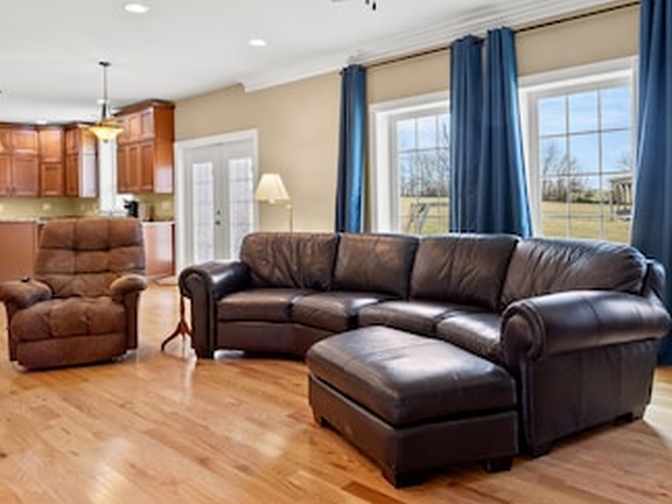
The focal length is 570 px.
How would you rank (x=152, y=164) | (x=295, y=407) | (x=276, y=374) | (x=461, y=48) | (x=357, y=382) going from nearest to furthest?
(x=357, y=382) < (x=295, y=407) < (x=276, y=374) < (x=461, y=48) < (x=152, y=164)

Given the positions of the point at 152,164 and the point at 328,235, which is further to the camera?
the point at 152,164

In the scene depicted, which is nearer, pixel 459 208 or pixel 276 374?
pixel 276 374

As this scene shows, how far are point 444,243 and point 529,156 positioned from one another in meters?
1.18

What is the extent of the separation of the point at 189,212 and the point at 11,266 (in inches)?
88.3

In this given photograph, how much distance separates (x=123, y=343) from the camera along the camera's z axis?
4.11 meters

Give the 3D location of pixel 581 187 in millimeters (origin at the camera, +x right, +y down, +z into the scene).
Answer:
(1900, -501, 4252)

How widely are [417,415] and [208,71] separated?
5341mm

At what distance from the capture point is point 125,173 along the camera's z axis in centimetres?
865

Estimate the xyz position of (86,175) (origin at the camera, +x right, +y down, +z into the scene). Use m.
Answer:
(-4.19, -1.32, 9.71)

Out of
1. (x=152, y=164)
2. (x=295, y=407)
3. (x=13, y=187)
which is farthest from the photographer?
(x=13, y=187)

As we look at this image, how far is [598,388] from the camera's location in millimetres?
2648

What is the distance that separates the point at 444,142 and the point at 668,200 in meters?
2.02

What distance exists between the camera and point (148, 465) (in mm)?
2497

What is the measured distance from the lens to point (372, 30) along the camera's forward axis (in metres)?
5.03

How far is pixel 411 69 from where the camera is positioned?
17.0ft

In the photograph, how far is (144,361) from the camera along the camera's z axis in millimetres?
4142

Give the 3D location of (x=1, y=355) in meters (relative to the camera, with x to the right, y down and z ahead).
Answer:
(-2.48, 0.76, 4.38)

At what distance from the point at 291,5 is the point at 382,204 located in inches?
81.2

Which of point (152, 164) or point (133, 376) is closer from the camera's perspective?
point (133, 376)

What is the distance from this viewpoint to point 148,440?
2753 mm

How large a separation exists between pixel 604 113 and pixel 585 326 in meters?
2.31

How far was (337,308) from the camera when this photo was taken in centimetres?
385
